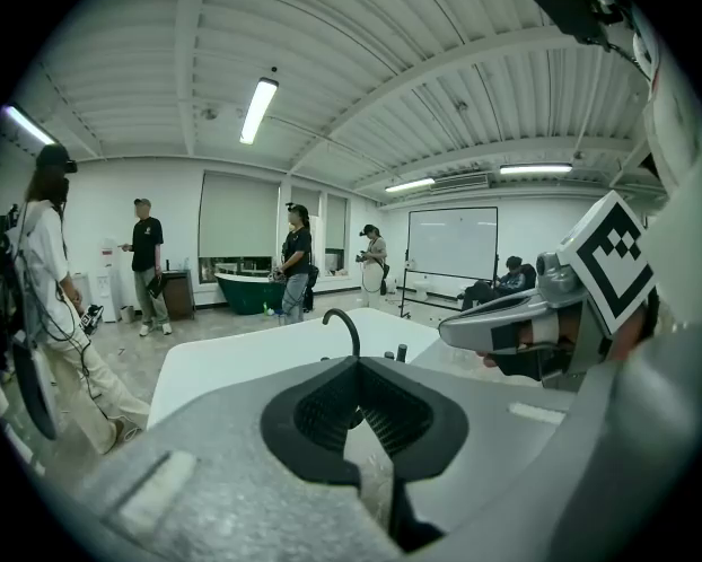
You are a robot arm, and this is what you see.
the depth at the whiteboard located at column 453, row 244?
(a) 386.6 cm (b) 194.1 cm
b
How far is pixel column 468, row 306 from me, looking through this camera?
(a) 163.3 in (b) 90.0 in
b
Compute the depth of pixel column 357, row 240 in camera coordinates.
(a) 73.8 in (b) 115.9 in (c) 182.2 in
c
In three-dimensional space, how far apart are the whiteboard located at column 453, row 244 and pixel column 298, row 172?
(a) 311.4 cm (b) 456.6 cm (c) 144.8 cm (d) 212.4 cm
a
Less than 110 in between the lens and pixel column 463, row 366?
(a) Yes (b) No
a
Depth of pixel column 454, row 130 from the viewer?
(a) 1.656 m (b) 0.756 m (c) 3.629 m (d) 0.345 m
a
